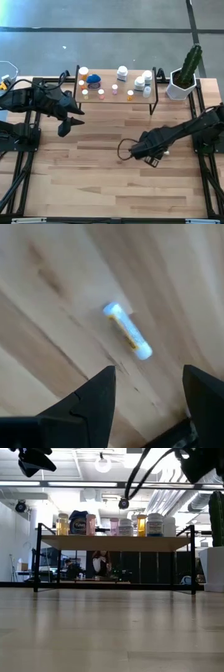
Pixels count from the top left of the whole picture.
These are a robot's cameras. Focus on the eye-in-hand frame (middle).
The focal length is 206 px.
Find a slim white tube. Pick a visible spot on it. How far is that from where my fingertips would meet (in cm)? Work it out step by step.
Where the fingertips would meet: pixel (153, 372), depth ≈ 10.9 cm
Slim white tube: pixel (127, 331), depth ≈ 22.1 cm
Ahead = object depth - fingertip depth = 22.1 - 10.9 = 11.2 cm
Right of the fingertips ≈ -1.6 cm
Down from the fingertips ≈ -2.6 cm
Straight-line distance = sqrt(ahead^2 + right^2 + down^2) = sqrt(11.2^2 + (-1.6)^2 + (-2.6)^2) = 11.6 cm
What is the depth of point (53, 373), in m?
0.232
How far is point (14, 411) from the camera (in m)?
0.239
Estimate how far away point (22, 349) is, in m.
0.211
